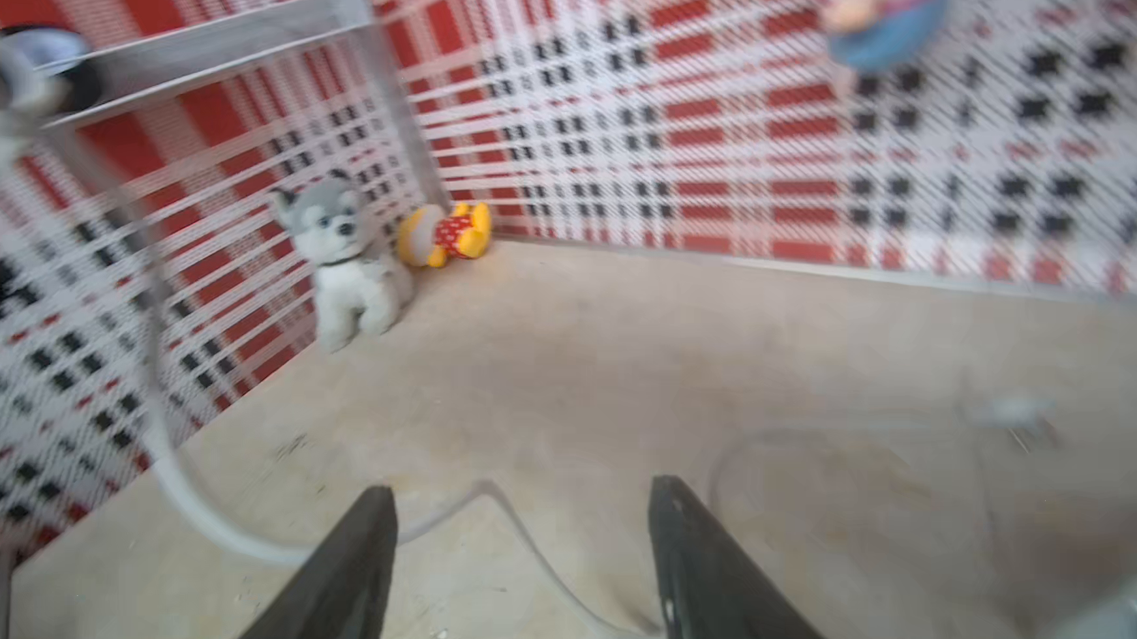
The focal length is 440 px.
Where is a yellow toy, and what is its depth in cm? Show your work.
Position in the image: (437, 237)
Edge pixels: (398, 239), (490, 232)
Apparent span = √((490 - 398)² + (239 - 232)²) = 92 px
Real span ≈ 16.9 cm
Depth = focal length · real span / apparent span = 440 · 16.9 / 92 = 80.8 cm
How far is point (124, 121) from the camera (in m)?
0.571
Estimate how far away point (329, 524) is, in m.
0.403
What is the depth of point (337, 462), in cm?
46.4
